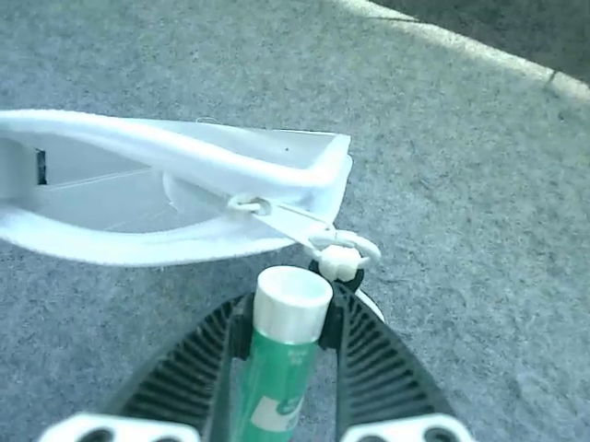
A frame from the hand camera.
Prompt: which is deeper point (539, 133) or the green glue stick at (280, 358)
Response: point (539, 133)

Prompt: In the actual world, the green glue stick at (280, 358) is how far from point (539, 133), in cm? Roughly is fine. Don't use digits.
Response: twenty-seven centimetres

Prompt: How far away from the viewer does point (396, 406) sit, in cm? Roughly is fine. Don't use digits.
Response: eight centimetres

